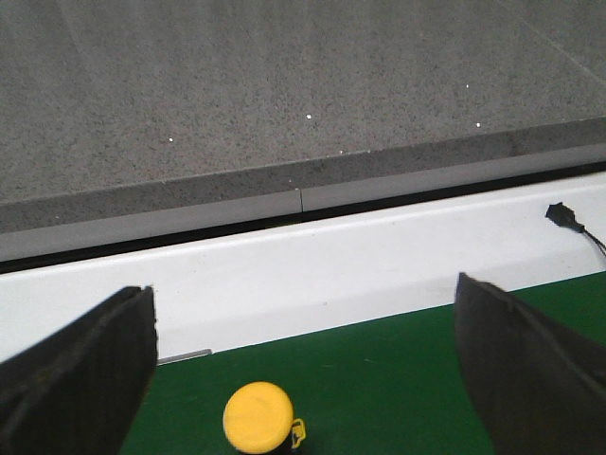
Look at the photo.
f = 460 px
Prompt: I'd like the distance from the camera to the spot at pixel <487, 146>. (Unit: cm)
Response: ~52.0 centimeters

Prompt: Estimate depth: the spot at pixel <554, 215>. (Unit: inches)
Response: ~21.0 inches

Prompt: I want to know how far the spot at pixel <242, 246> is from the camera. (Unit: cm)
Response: ~53.4 centimeters

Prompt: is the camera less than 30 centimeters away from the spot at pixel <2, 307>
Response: no

